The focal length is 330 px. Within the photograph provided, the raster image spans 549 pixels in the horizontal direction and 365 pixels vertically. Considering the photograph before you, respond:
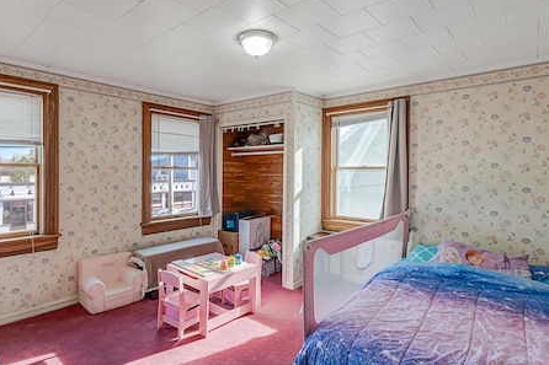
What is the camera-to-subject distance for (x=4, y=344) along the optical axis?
259cm

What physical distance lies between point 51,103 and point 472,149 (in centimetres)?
435

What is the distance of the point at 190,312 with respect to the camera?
302cm

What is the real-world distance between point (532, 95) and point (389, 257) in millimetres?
2013

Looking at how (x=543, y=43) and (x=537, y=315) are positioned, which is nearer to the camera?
(x=537, y=315)

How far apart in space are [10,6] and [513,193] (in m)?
4.34

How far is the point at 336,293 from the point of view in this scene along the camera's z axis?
2489mm

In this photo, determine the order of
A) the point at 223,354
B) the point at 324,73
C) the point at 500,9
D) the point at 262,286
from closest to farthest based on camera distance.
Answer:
the point at 500,9 < the point at 223,354 < the point at 324,73 < the point at 262,286

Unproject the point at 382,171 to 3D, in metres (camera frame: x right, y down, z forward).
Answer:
(1.31, -0.14, 4.12)

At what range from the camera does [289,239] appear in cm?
411

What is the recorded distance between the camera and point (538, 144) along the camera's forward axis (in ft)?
10.4

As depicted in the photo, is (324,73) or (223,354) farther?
(324,73)

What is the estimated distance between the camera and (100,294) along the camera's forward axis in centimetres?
324

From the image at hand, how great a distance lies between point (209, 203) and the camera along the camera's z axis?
4.71 metres

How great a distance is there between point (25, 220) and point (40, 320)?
0.98m

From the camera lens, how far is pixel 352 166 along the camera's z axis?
4365 mm

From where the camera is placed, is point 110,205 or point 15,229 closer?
point 15,229

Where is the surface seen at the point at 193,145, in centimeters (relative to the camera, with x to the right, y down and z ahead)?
(-119, -54, 464)

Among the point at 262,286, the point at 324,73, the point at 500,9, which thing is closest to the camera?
the point at 500,9

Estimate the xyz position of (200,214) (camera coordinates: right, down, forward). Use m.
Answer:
(-1.10, 0.46, 4.70)

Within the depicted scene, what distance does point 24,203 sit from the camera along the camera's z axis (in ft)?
10.2

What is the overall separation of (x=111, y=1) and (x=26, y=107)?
197 centimetres

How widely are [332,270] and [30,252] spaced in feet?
9.55
